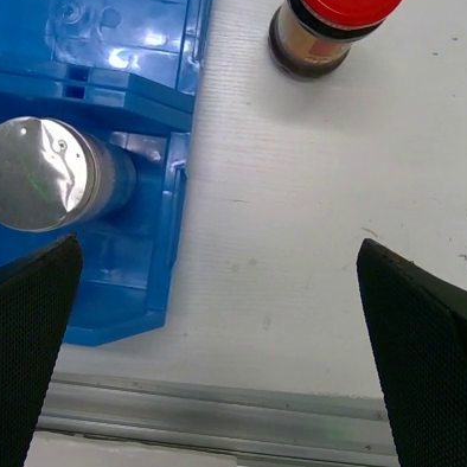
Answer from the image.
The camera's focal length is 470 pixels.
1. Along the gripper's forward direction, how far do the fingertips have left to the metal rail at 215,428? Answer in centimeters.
About 1.5 centimeters along the axis.
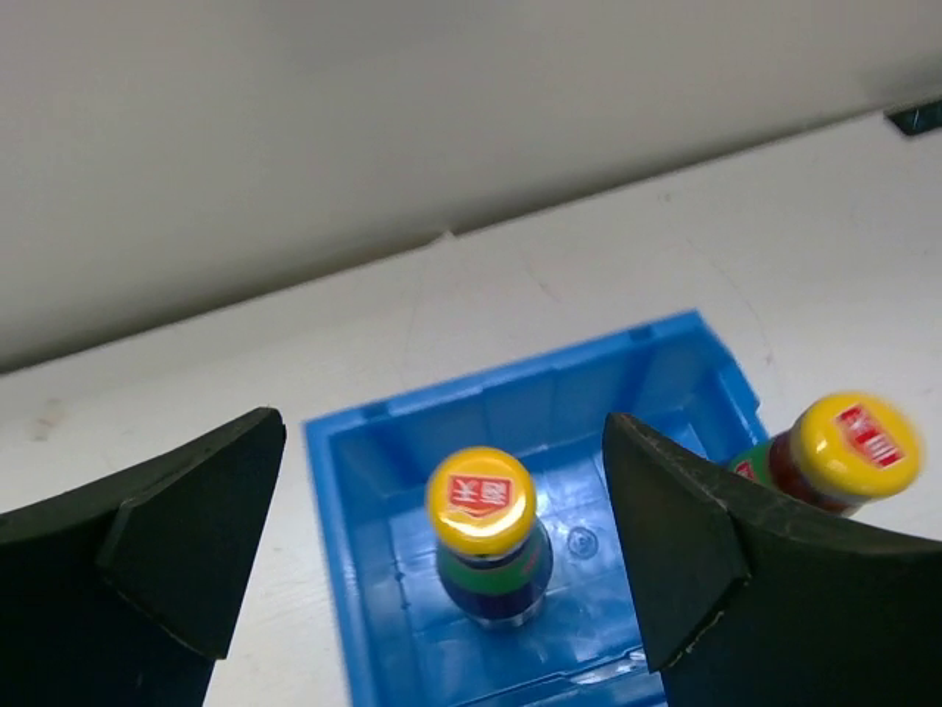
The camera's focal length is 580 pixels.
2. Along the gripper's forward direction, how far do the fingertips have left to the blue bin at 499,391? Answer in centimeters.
About 8.8 centimeters along the axis.
